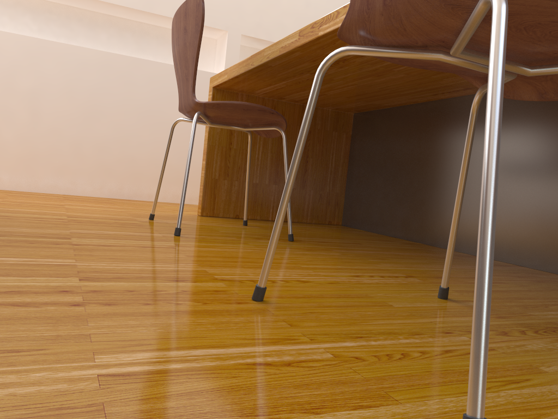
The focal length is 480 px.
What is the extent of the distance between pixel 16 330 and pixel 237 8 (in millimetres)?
2756

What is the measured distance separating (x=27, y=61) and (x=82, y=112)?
0.35 meters

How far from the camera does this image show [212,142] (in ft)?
6.88

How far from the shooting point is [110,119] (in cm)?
266

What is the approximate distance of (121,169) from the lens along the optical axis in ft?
8.89

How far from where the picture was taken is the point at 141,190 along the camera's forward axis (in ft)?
9.07

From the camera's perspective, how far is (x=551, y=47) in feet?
1.80

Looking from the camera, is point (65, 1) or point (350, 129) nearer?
point (350, 129)

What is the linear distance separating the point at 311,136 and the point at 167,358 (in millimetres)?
1922

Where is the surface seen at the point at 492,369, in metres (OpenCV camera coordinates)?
(0.23, 0.17, 0.52)

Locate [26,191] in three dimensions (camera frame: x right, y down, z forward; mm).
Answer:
(-1316, -92, 2524)

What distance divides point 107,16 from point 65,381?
112 inches

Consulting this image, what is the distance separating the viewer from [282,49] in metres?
1.43

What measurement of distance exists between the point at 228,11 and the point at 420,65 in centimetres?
246

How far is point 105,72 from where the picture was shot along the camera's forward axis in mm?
2631

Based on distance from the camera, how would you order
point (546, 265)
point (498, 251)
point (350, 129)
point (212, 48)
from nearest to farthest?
point (546, 265) → point (498, 251) → point (350, 129) → point (212, 48)

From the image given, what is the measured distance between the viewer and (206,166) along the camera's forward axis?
6.87ft

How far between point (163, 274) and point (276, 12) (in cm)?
256

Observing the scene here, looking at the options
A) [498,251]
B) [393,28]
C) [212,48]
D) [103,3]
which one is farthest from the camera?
[212,48]

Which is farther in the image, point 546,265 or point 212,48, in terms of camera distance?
point 212,48

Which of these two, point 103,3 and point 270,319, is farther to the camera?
point 103,3

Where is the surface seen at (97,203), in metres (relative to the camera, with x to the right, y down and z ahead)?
(-0.84, -0.03, 2.24)

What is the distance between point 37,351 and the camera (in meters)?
0.44
